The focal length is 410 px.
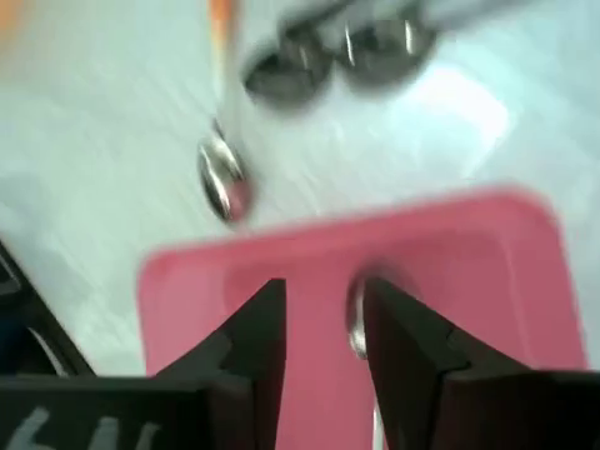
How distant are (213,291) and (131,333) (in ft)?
0.273

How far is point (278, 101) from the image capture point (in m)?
0.260

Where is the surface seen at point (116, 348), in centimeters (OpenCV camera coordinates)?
(-14.4, 9.7, 30.9)

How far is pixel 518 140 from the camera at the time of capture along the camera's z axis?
209mm

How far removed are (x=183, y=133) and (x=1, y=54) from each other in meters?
0.243

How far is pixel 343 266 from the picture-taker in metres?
0.242

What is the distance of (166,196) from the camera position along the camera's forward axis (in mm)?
294

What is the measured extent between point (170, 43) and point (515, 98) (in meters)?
0.234

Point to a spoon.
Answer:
(358, 318)

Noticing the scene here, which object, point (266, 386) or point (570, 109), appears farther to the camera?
point (570, 109)

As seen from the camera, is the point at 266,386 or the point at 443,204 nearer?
the point at 266,386

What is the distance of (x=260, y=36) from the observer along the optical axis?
26.7 cm

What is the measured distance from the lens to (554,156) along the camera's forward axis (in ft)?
0.665

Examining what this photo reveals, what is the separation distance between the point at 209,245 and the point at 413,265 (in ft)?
0.445

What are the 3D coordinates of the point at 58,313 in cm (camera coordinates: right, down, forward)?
(-20.9, 7.6, 33.7)

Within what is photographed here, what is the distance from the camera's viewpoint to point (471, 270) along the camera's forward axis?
0.705 feet

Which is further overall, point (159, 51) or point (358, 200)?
point (159, 51)

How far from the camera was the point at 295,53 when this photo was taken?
0.242m
